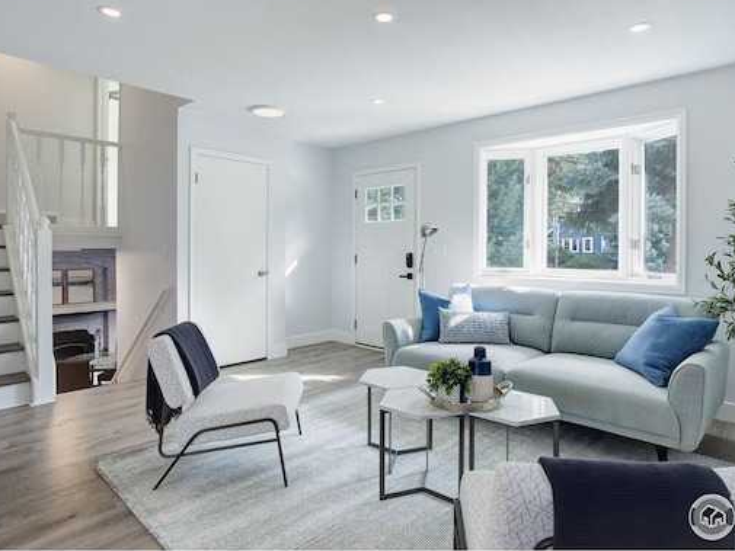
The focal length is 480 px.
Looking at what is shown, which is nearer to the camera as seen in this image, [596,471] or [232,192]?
[596,471]

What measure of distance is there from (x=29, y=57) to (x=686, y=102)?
4.42 meters

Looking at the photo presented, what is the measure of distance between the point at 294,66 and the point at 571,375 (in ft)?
8.81

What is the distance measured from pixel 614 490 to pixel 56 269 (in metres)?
7.75

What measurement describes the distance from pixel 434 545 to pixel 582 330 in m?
2.05

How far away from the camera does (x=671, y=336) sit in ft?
8.64

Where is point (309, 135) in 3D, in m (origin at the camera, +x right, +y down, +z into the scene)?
(-0.63, -1.54, 5.27)

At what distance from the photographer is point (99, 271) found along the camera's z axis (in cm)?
747

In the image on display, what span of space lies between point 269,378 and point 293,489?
0.73m

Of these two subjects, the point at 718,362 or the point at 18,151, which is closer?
the point at 718,362

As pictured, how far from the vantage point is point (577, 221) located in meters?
4.02

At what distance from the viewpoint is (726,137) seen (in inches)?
120

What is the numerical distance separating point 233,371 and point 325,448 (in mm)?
2072

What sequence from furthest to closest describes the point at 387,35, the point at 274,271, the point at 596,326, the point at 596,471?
the point at 274,271, the point at 596,326, the point at 387,35, the point at 596,471

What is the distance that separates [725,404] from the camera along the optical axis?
313cm

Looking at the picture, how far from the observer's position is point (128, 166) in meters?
5.38

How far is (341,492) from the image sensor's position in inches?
93.6

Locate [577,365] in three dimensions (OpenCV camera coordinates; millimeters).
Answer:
(1330, 569, 2968)

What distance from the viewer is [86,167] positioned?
630 centimetres

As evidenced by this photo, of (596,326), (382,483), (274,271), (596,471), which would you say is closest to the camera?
(596,471)

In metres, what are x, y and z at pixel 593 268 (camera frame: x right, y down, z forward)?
(1.91, -0.06, 3.93)

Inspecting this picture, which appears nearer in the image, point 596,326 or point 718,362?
point 718,362

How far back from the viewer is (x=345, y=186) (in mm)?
5848
